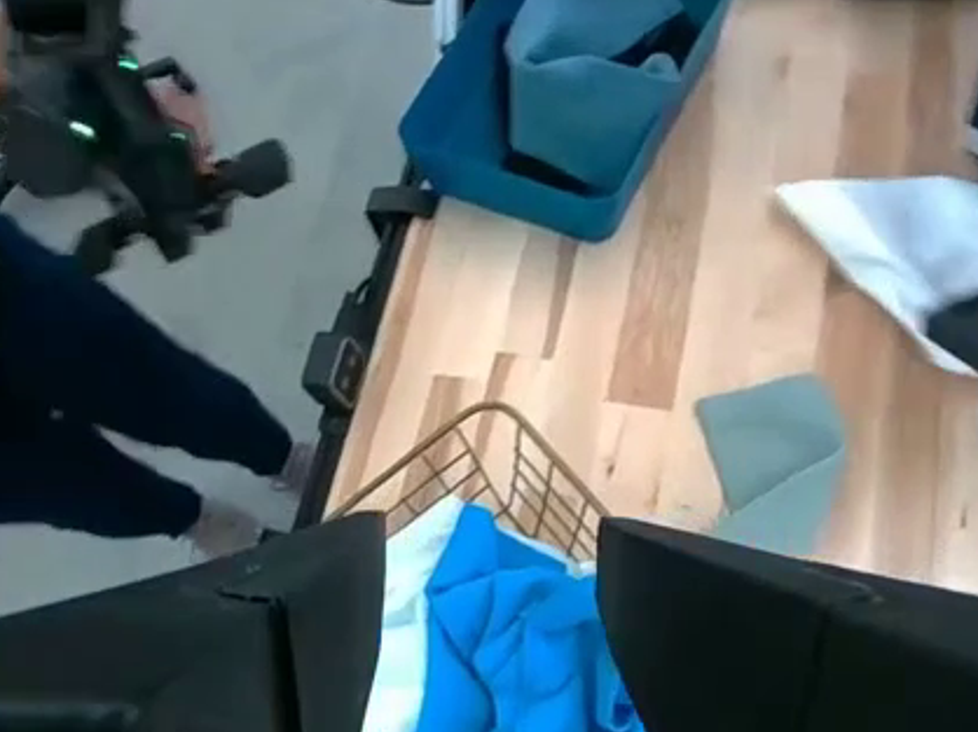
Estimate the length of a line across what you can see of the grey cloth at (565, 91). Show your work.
True size ~ 11.7 cm
Edge pixels: (508, 91), (672, 91)
Size in the image = 672 - 508 = 164 px
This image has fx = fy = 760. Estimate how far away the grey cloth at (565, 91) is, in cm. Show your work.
Depth = focal length * true size / size in the image = 760 * 11.7 / 164 = 54.2 cm
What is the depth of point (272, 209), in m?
1.741
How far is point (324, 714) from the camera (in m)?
0.076
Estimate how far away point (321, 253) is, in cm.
166.7
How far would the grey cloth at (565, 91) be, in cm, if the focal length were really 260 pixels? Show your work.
Depth = focal length * true size / size in the image = 260 * 11.7 / 164 = 18.5 cm
